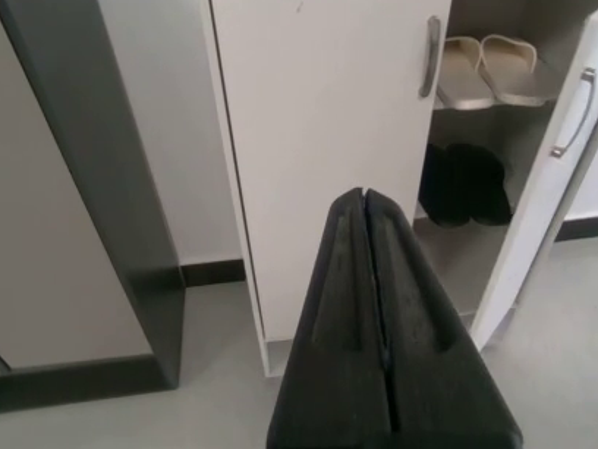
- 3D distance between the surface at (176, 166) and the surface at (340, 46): 53.0cm
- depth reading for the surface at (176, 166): 95.9cm
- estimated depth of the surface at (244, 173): 61.5cm
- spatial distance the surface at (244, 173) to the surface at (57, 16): 27.6cm
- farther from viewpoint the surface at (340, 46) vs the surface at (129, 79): the surface at (129, 79)
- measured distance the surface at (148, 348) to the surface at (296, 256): 34.0cm
